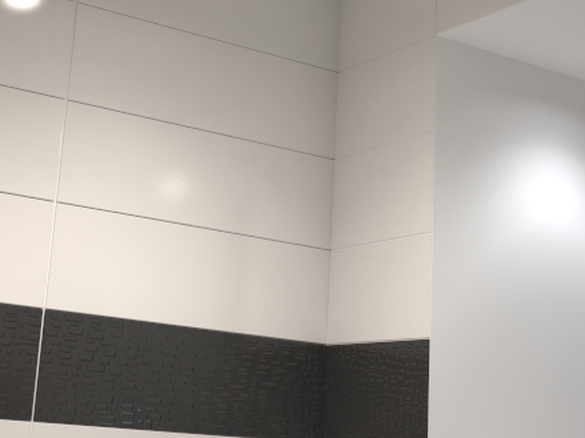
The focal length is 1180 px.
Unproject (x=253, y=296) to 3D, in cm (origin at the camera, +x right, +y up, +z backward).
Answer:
(-11, -22, -338)

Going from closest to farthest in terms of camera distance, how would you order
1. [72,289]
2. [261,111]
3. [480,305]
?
1. [72,289]
2. [480,305]
3. [261,111]

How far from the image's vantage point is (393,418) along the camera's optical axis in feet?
10.5

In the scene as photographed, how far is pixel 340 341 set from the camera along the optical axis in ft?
11.3

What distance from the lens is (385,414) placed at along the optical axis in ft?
10.6

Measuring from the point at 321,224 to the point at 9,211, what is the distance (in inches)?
38.9

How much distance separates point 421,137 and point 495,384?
693 mm

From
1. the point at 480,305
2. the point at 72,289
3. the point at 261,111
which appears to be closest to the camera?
the point at 72,289

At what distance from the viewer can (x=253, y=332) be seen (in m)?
3.37

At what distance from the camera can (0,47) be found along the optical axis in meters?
3.03

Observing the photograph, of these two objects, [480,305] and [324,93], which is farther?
[324,93]

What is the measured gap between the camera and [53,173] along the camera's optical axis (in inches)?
121

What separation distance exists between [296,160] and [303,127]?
0.11 m

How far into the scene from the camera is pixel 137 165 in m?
3.22

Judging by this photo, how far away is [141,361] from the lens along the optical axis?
10.3ft

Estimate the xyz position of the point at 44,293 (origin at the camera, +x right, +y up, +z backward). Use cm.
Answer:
(-64, -19, -302)

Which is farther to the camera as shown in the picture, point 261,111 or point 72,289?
point 261,111

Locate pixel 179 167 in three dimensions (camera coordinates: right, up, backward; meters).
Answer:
(-0.32, 0.15, -3.29)

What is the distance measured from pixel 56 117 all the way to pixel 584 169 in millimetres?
1573

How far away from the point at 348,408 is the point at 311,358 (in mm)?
186

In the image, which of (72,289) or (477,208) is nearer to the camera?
(72,289)

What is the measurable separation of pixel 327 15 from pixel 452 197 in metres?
0.78

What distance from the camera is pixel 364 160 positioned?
3485 mm
